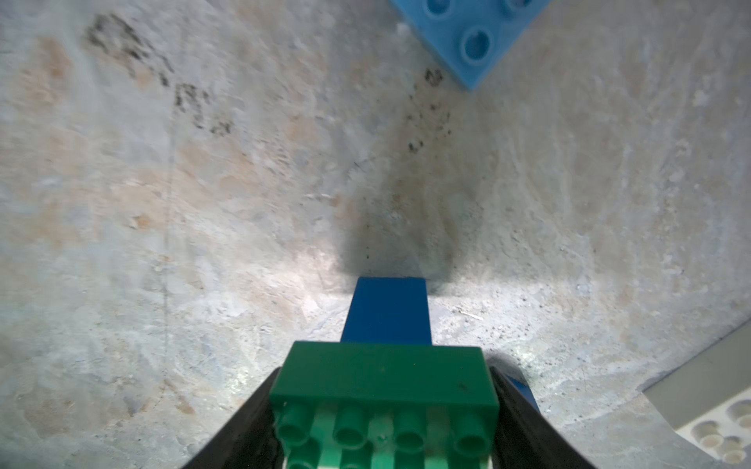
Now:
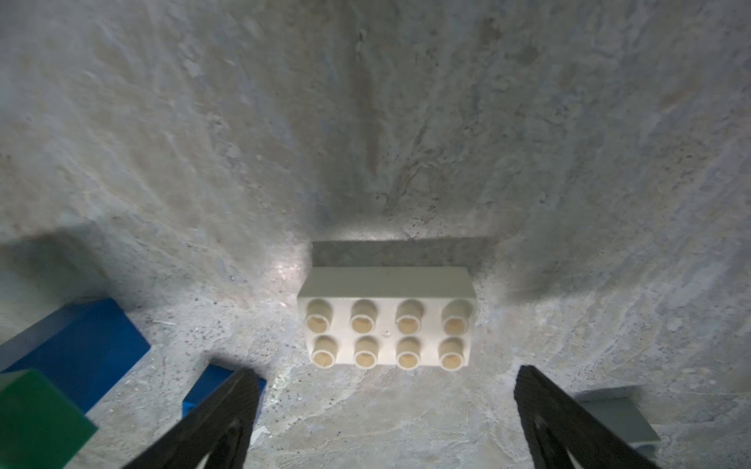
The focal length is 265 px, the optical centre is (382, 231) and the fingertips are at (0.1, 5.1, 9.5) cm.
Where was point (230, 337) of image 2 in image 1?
[527, 341]
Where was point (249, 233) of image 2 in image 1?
[630, 250]
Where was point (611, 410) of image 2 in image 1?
out of view
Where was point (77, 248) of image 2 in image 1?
[442, 229]
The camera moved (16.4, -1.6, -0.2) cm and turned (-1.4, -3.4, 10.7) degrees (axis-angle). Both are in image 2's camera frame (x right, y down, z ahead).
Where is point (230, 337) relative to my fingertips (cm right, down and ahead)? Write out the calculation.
Same point in image 1: (527, 341)
Lens distortion: small
Corrected for the turn = (527, 341) rotated by (1.4, 3.4, -10.7) degrees = (565, 306)
Shift in x = 565 − 230 = 335 px
Pixels from centre = 565 − 382 = 183 px
Depth = (focal length × move right − pixels from centre × move ahead) / shift = (265 × 16.4 − 183 × (-0.2)) / 335 = (4346 − (-36.6)) / 335 = 4382.6 / 335 = 13.1 cm
Right of the camera ≈ -7.6 cm
Down from the camera ≈ 4.9 cm
From the fingertips = (right, down, depth) − fingertips = (-7.6, 4.9, 13.1) − (0.1, 5.1, 9.5) = (-7.7, -0.2, 3.6) cm
Between the fingers? no
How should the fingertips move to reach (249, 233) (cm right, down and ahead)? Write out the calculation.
Same point in image 1: (630, 250)
Lens distortion: small
Corrected for the turn = (630, 250) rotated by (1.4, 3.4, -10.7) degrees = (660, 194)
Shift in x = 660 − 249 = 411 px
Pixels from centre = 660 − 382 = 278 px
Depth = (focal length × move right − pixels from centre × move ahead) / shift = (265 × 16.4 − 278 × (-0.2)) / 411 = (4346 − (-55.6)) / 411 = 4401.6 / 411 = 10.7 cm
Right of the camera = (x − centre x) × depth / focal length = (249 − 382) × 10.7 / 265 = -5.4 cm
Down from the camera = (y − centre y) × depth / focal length = (233 − 231) × 10.7 / 265 = 0.1 cm
From the fingertips = (right, down, depth) − fingertips = (-5.4, 0.1, 10.7) − (0.1, 5.1, 9.5) = (-5.5, -5.0, 1.2) cm
Between the fingers? no
